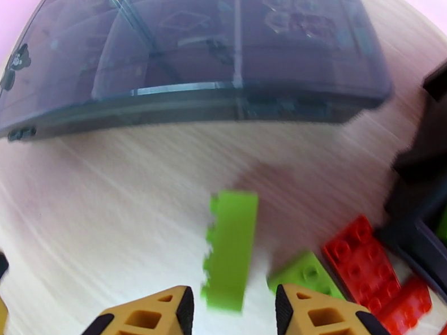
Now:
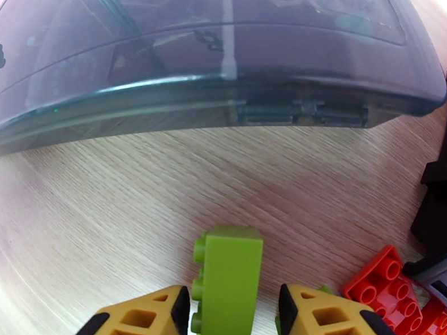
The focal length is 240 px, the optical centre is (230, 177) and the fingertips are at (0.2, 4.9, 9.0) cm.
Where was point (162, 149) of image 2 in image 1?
[186, 136]
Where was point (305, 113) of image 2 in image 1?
[287, 109]
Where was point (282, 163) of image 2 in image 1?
[276, 150]
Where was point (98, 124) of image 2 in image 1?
[137, 115]
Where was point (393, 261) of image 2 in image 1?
[364, 227]
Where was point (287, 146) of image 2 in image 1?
[280, 138]
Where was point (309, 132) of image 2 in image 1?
[297, 127]
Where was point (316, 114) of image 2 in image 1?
[294, 109]
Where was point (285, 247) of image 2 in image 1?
[276, 213]
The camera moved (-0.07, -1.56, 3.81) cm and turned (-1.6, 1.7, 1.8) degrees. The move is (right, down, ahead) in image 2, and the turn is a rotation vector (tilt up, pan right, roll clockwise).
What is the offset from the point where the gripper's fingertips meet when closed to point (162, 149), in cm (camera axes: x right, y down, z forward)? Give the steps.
Match in image 1: (186, 136)
Lens distortion: small
Corrected for the turn = (186, 136) rotated by (1.6, -1.7, -1.8) degrees = (177, 130)
Shift in y = 130 − 149 = -19 px
Pixels from centre = 130 − 177 = -47 px
Depth = (focal length × move down − pixels from centre × move ahead) / shift = (240 × (-1.56) − (-47) × 3.81) / (-19) = (-374.4 − (-179.07)) / (-19) = -195.33 / (-19) = 10.3 cm
Right of the camera = (x − centre x) × depth / focal length = (162 − 230) × 10.3 / 240 = -2.9 cm
Down from the camera = (y − centre y) × depth / focal length = (149 − 177) × 10.3 / 240 = -1.2 cm
From the fingertips = (right, down, depth) − fingertips = (-2.9, -1.2, 10.3) − (0.2, 4.9, 9.0) = (-3.1, -6.1, 1.3) cm
Between the fingers? no
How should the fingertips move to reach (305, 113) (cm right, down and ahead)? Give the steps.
Match in image 1: (287, 109)
Lens distortion: small
Corrected for the turn = (287, 109) rotated by (1.6, -1.7, -1.8) degrees = (278, 101)
Shift in x = 278 − 305 = -27 px
Pixels from centre = 278 − 230 = 48 px
Depth = (focal length × move right − pixels from centre × move ahead) / shift = (240 × (-0.07) − 48 × 3.81) / (-27) = (-16.8 − 182.88) / (-27) = -199.68 / (-27) = 7.4 cm
Right of the camera ≈ 2.5 cm
Down from the camera ≈ -2.1 cm
From the fingertips = (right, down, depth) − fingertips = (2.5, -2.1, 7.4) − (0.2, 4.9, 9.0) = (2.3, -7.0, -1.6) cm
Between the fingers? no
